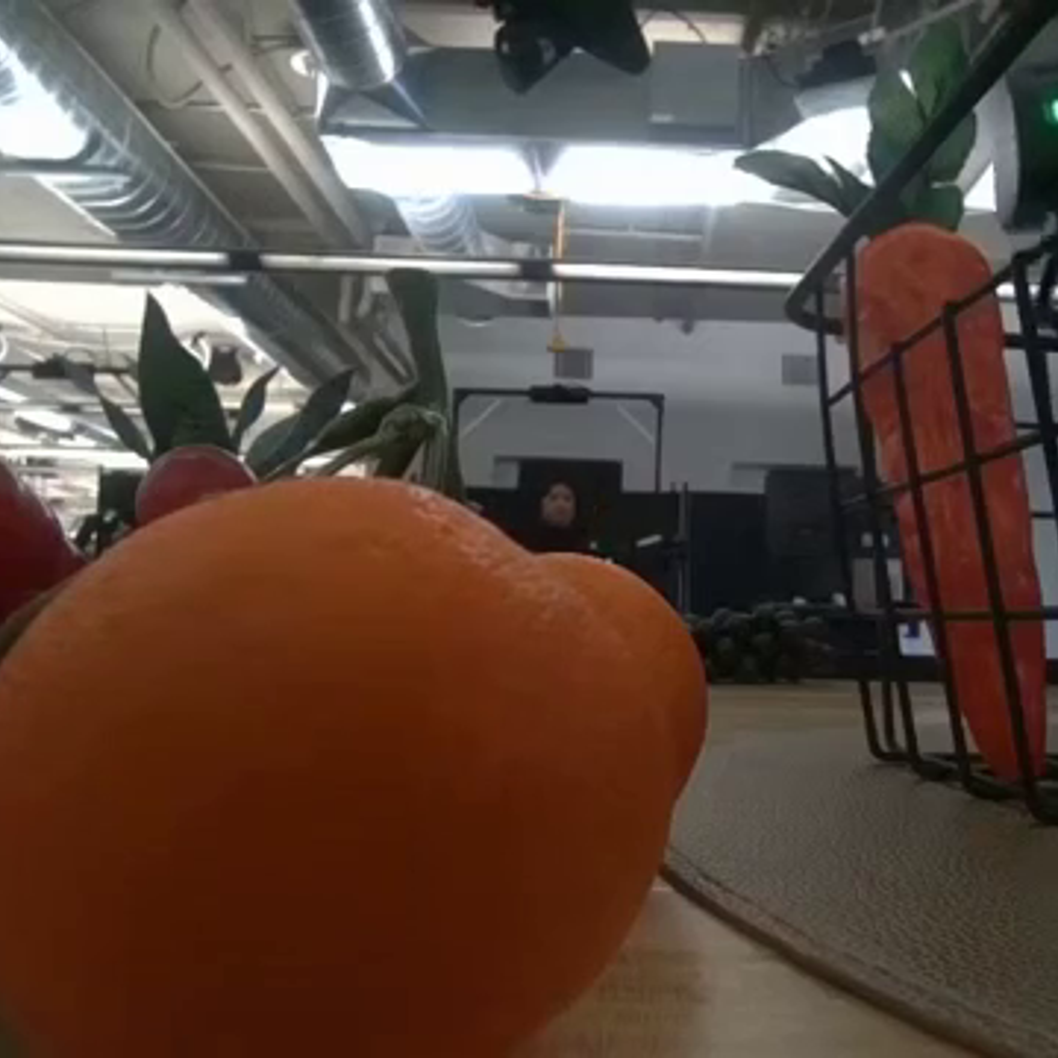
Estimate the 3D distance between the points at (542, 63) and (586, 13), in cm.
10.9
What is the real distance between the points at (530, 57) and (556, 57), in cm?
1.6
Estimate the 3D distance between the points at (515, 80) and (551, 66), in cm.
3.0
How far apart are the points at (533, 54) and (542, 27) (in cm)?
8.7
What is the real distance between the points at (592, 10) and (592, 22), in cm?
0.5
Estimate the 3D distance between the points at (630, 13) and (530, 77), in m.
0.116
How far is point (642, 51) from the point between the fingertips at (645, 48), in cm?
0.5
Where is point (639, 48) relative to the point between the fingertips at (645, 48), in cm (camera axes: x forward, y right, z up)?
-0.4, -0.3, -0.2
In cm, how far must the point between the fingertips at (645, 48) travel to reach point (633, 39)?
0.8
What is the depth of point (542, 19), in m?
0.471
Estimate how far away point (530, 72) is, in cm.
55.5
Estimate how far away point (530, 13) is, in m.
0.473
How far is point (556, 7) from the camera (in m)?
0.450
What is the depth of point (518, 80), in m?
0.540
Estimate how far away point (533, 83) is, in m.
0.555
